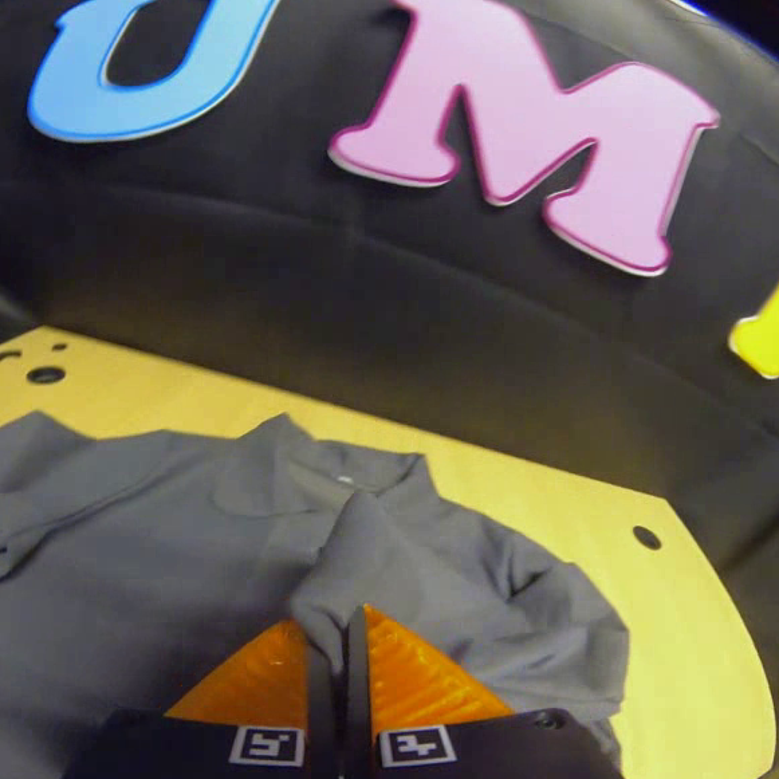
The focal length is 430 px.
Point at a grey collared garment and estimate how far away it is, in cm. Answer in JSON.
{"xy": [306, 530], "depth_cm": 35.3}
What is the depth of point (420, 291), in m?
0.415
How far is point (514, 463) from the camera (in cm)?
53.8
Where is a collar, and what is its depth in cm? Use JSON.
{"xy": [275, 467], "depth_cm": 40.6}
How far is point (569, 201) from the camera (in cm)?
30.6
